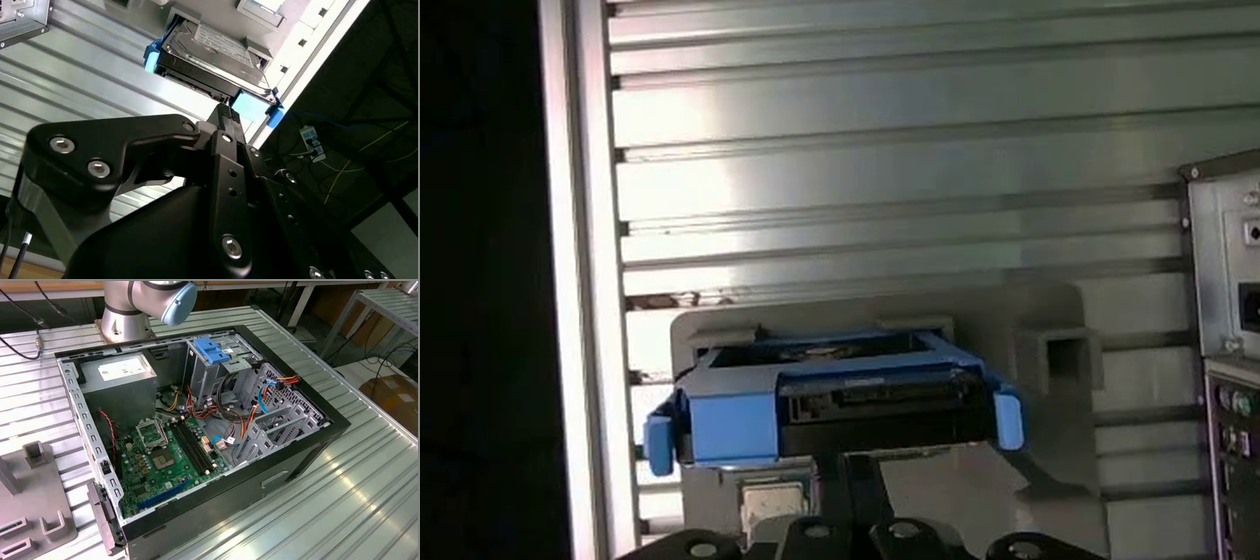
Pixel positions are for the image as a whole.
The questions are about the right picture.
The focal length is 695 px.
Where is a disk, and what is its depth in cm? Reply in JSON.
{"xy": [833, 402], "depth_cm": 21.5}
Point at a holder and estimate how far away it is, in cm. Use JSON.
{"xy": [1051, 358], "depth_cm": 34.7}
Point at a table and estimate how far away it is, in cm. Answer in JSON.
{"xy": [903, 62], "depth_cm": 37.5}
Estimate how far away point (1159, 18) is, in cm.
37.5
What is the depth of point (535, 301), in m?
1.20
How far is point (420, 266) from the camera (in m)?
1.20
